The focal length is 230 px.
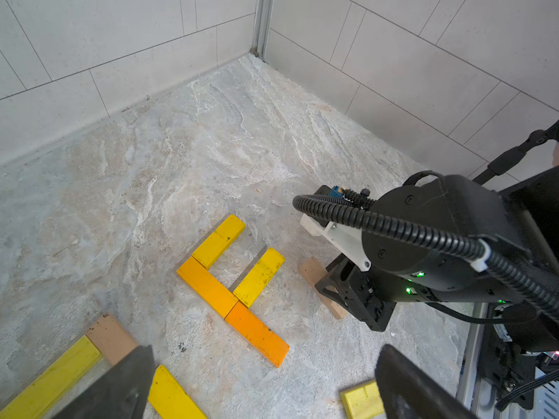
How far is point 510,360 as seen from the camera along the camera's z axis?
1.171 ft

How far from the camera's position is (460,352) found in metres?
0.362

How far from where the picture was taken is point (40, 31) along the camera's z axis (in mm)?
315

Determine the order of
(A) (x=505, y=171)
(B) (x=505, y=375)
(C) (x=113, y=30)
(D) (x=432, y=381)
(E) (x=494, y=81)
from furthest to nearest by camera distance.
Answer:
1. (E) (x=494, y=81)
2. (A) (x=505, y=171)
3. (C) (x=113, y=30)
4. (B) (x=505, y=375)
5. (D) (x=432, y=381)

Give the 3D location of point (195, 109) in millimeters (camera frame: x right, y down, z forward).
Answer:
(-182, -199, 495)

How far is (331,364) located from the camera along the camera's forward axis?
0.307 meters

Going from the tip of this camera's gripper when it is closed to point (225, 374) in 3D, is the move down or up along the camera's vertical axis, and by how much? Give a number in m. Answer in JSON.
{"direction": "down", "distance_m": 0.132}

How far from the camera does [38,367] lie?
23.2 cm

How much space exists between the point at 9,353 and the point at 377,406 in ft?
1.401

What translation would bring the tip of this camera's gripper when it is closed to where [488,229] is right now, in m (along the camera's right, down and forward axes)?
(0.109, -0.045, 0.030)

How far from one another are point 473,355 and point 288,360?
0.932ft

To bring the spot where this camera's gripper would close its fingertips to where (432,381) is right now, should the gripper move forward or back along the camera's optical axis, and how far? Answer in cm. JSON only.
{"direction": "back", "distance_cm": 2.1}

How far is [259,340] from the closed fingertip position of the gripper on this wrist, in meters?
0.220

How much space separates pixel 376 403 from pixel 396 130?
1.871 ft

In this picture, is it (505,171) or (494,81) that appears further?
(494,81)

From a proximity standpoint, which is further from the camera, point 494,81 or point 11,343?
point 494,81

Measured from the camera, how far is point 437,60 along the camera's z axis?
52.1 cm

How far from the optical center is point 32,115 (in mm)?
349

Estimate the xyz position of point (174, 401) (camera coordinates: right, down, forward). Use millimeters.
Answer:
(-113, 193, 238)

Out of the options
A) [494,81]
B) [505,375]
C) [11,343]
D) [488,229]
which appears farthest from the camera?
[494,81]

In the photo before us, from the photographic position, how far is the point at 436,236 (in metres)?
0.112

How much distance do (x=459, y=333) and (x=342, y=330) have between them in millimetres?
199

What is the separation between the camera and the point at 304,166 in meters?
0.481

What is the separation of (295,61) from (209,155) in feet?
1.365

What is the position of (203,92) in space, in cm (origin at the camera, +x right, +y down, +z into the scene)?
(-17.3, -24.6, 52.8)

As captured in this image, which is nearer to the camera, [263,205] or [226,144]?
[263,205]

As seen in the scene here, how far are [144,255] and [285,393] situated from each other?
25.1cm
